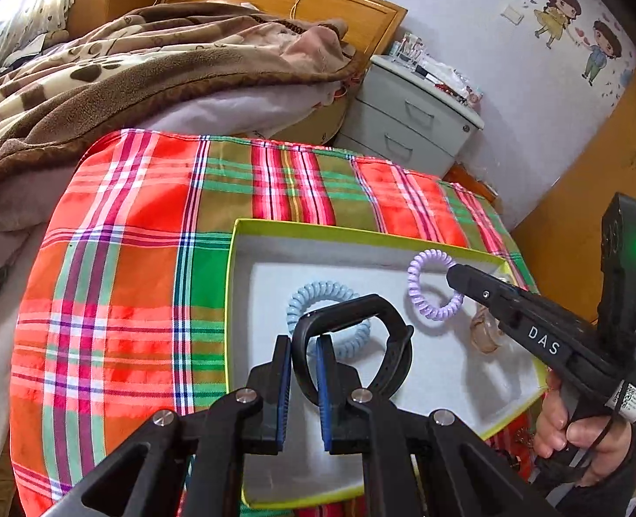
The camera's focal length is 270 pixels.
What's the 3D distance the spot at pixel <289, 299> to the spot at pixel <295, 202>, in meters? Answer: 0.089 meters
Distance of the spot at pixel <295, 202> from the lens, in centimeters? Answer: 21.9 centimeters
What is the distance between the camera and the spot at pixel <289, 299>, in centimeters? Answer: 16.7 centimeters
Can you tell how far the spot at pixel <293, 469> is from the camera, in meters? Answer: 0.108 meters
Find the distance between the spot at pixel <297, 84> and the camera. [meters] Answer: 0.468 meters
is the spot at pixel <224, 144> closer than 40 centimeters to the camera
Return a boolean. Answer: true
